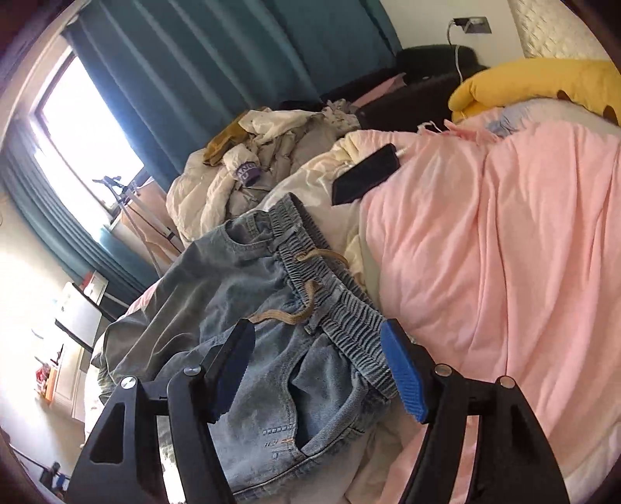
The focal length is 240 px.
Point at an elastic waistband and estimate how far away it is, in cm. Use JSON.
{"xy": [346, 314], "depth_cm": 22.2}
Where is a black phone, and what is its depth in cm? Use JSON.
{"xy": [373, 170], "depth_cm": 36.5}
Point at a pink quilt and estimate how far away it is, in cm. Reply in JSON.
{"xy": [495, 242], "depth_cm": 18.7}
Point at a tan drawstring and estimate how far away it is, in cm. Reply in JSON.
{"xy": [311, 286], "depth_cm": 27.0}
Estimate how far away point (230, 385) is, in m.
0.078
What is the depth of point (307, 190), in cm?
46.1
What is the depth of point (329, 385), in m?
0.194
